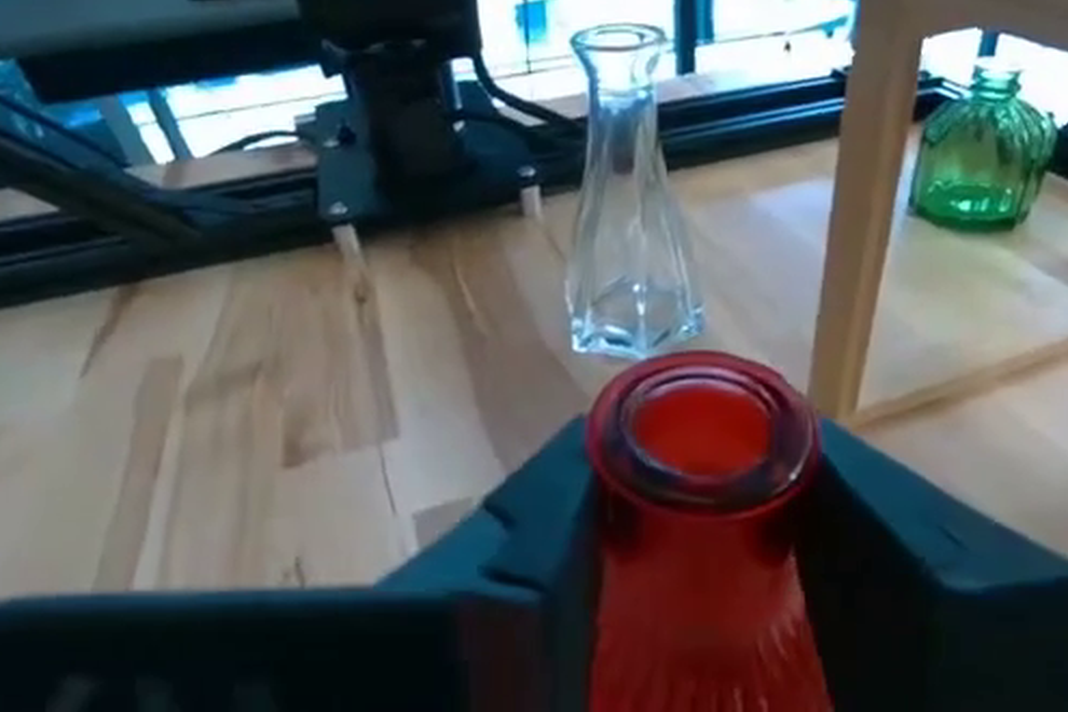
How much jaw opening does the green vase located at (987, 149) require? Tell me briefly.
The green vase located at (987, 149) has a width of 6.5 centimetres.

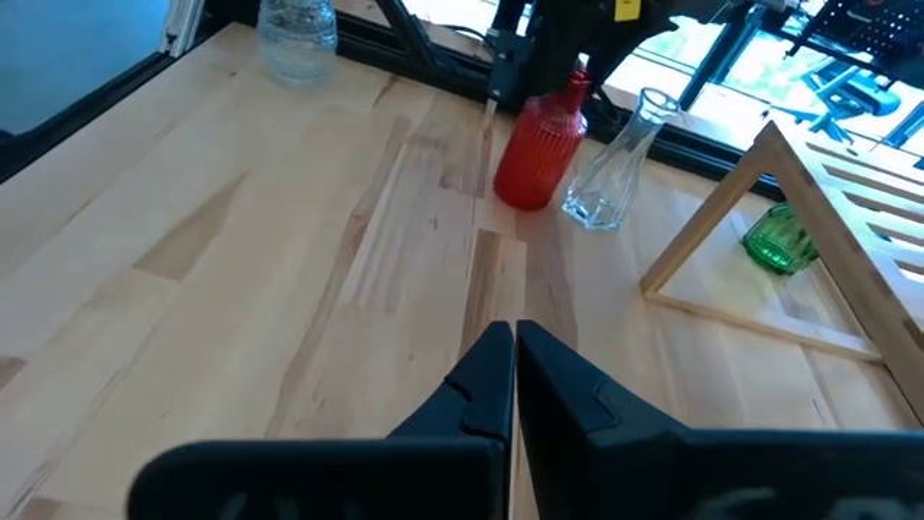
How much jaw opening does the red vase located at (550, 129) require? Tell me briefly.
The red vase located at (550, 129) has a width of 5.8 centimetres.

